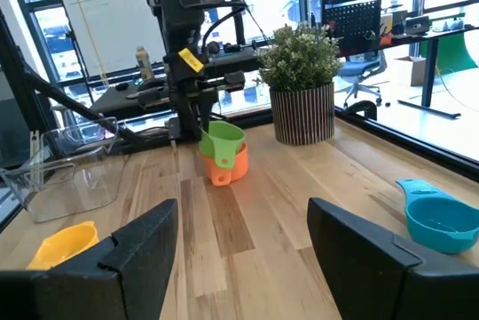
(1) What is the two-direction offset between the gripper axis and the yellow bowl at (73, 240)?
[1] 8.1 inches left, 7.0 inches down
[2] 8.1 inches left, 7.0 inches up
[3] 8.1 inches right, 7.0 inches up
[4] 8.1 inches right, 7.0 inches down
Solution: 1
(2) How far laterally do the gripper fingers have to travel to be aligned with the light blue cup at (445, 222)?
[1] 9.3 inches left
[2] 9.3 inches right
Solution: 2
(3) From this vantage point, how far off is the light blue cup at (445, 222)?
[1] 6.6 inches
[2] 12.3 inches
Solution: 2
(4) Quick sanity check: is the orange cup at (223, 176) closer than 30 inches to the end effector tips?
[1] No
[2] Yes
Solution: 2
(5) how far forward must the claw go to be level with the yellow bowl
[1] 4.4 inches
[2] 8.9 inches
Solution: 2
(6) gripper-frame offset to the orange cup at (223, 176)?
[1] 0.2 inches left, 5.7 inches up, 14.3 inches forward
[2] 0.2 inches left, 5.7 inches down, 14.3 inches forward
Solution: 2
